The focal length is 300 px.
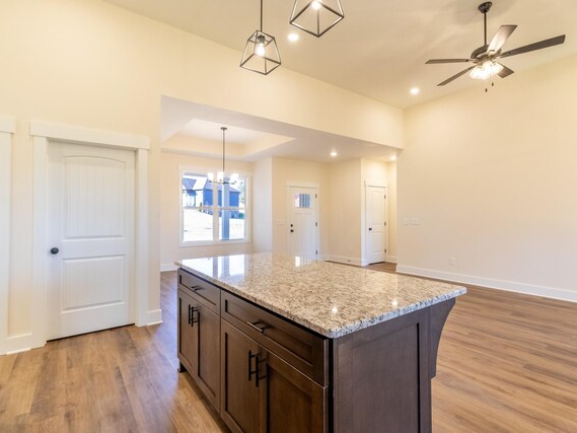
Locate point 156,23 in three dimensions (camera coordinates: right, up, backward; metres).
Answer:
(-1.52, 2.22, -3.44)

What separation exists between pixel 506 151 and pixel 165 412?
5638mm

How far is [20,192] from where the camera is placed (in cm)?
277

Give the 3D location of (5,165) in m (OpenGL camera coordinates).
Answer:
(-2.52, 0.45, -2.69)

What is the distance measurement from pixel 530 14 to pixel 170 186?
6.60 metres

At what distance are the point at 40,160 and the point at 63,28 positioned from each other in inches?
52.5

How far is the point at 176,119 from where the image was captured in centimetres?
436

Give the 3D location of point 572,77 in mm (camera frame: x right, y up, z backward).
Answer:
(3992, 1951, -4084)

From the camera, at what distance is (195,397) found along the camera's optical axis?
204 cm

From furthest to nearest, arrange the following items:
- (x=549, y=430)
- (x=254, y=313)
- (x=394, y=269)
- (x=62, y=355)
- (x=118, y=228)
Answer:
1. (x=394, y=269)
2. (x=118, y=228)
3. (x=62, y=355)
4. (x=549, y=430)
5. (x=254, y=313)

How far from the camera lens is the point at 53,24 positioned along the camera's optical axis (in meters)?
2.91

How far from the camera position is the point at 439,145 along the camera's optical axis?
5.59 meters

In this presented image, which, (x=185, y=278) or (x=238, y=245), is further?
(x=238, y=245)

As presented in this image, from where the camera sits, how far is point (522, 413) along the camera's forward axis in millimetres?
1821

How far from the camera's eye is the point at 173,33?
3542 millimetres

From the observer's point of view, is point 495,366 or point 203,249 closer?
point 495,366

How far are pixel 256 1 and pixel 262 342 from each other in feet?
10.9

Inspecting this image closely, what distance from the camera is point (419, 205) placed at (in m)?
5.96

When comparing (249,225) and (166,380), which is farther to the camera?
(249,225)

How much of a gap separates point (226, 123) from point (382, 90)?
2.83m

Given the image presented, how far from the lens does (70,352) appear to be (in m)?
2.70

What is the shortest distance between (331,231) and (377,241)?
126 centimetres

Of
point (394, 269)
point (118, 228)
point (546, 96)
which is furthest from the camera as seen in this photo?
point (394, 269)
